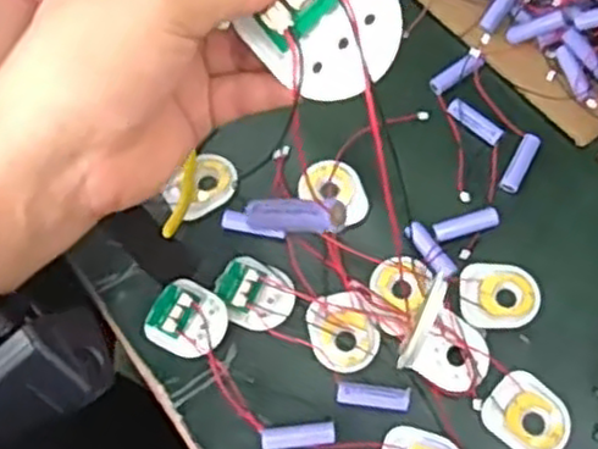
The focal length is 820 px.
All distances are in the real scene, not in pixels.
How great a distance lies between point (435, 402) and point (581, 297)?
14.1 cm

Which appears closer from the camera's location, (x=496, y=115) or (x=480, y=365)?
(x=480, y=365)

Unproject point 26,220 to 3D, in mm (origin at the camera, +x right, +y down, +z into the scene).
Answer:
(-81, -1, 252)

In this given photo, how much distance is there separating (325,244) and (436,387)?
135mm

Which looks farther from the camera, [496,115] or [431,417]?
[496,115]

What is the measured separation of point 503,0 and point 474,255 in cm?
23.1

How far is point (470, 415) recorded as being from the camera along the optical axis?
22.72 inches

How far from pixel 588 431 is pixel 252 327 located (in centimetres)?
25.2

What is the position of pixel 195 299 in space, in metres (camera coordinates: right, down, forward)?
(-0.076, 0.055, 0.618)

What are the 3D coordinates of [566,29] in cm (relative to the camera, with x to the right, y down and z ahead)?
(22.3, -16.2, 66.0)

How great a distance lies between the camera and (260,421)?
1.888 feet

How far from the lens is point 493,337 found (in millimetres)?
601

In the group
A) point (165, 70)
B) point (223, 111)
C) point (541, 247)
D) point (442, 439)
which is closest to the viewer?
point (165, 70)

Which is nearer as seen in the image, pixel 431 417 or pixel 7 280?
pixel 7 280

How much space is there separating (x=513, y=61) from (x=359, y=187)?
175 mm

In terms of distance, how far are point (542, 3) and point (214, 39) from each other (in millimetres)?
472

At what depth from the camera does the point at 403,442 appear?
22.45 inches

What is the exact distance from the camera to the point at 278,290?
2.044 ft

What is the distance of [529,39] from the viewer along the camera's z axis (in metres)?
0.681

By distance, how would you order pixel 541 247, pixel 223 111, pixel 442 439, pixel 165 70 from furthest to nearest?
1. pixel 541 247
2. pixel 442 439
3. pixel 223 111
4. pixel 165 70

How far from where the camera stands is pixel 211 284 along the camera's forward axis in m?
0.640

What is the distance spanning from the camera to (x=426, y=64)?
2.318ft

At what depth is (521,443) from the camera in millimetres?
569
